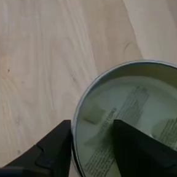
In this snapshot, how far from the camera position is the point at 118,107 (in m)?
0.110

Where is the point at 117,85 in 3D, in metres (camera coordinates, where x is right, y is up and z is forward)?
(0.016, 0.002, 0.112)

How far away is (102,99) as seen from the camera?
0.357 feet

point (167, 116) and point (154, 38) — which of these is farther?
point (154, 38)

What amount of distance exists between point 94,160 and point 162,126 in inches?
1.61

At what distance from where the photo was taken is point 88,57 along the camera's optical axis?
19.7 centimetres

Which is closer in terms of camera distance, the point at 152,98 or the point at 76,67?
the point at 152,98

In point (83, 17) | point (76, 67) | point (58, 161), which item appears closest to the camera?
point (58, 161)

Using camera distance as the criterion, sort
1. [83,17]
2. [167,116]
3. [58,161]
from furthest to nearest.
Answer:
1. [83,17]
2. [167,116]
3. [58,161]

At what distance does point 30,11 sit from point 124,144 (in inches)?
7.07

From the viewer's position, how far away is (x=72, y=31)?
0.206 metres

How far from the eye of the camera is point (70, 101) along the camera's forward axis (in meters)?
0.181

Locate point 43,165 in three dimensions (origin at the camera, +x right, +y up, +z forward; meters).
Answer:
(-0.013, -0.023, 0.058)

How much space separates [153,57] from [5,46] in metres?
0.148

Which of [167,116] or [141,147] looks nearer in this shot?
[141,147]

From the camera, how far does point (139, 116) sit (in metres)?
0.110

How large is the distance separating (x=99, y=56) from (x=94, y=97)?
98 millimetres

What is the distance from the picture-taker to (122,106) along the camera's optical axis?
0.110 metres

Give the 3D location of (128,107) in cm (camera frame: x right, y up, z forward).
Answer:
(2.2, -1.0, 11.1)

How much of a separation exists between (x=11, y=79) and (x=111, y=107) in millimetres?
114

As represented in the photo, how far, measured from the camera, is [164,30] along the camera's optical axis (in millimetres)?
215

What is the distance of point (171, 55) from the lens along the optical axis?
206 mm

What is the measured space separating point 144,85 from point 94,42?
10.4 centimetres
